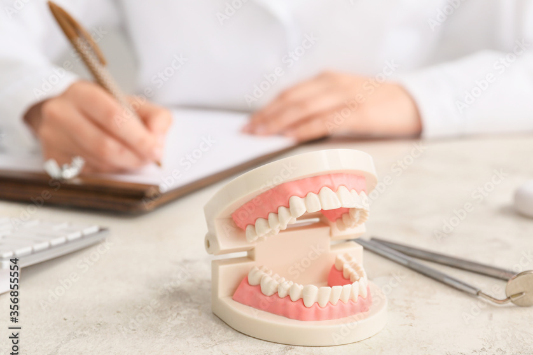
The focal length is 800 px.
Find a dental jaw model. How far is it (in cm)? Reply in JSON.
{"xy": [296, 250], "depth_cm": 37.4}
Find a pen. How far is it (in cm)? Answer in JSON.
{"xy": [90, 56], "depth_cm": 51.4}
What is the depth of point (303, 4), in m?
0.76
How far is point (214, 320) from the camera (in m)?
0.37
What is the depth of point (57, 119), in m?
0.54
